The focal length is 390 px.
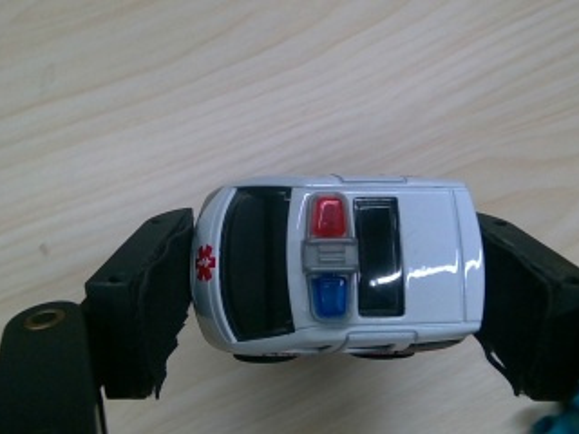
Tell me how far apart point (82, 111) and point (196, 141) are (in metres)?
0.056

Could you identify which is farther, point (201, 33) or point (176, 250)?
point (201, 33)

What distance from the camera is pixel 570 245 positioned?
0.502 ft

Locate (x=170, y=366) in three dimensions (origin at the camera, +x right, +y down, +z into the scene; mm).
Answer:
(-44, 56, 147)

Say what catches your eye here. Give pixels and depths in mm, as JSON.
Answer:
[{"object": "wooden table", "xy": [180, 89], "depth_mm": 179}, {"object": "small white toy ambulance", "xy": [341, 264], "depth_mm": 68}]

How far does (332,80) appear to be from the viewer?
0.579 feet

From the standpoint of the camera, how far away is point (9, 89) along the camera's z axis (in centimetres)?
18.3

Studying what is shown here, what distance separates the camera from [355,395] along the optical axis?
0.467 ft

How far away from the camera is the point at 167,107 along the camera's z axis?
17.6 centimetres

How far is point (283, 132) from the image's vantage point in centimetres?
17.1

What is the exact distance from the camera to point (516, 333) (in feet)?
0.238

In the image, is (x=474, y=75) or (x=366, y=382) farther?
(x=474, y=75)

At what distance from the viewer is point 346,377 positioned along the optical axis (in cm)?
14.4

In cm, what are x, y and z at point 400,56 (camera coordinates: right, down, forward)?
(5.1, -7.3, 17.9)

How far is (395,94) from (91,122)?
0.447 ft

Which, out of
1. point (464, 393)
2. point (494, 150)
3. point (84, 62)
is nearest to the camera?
point (464, 393)

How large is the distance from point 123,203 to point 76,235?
0.023m

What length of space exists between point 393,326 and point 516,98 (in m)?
0.149
